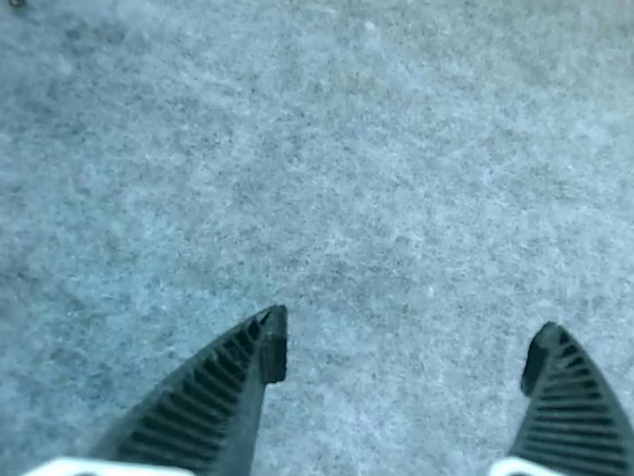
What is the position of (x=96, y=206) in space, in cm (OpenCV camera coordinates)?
(-7.2, -1.0, 15.8)

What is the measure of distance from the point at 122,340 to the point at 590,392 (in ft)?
0.405

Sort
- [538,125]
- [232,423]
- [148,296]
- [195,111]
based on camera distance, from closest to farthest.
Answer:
[232,423] < [148,296] < [195,111] < [538,125]

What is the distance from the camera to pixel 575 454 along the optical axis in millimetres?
80

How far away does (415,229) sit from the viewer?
172 millimetres

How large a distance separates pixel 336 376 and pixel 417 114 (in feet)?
0.345

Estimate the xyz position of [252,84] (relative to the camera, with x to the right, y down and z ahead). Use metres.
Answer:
(-0.024, -0.058, 0.183)

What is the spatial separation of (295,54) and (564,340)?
0.142 m

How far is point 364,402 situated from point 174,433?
0.081 meters

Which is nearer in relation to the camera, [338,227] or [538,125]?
[338,227]

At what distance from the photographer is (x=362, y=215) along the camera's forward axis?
6.73 inches

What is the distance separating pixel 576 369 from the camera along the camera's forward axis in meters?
0.098

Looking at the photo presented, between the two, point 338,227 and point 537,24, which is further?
point 537,24

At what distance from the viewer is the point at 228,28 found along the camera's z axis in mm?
190

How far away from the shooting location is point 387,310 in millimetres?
162

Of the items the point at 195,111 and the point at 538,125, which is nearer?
the point at 195,111

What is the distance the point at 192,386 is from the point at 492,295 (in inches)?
4.53

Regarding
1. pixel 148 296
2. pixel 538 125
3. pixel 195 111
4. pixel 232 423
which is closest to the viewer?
pixel 232 423

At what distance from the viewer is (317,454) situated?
145 millimetres

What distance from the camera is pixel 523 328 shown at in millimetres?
167

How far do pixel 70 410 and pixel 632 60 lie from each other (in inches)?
10.46

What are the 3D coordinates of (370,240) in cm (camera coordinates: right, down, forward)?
(1.9, 0.1, 16.8)

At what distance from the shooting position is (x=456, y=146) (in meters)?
0.187
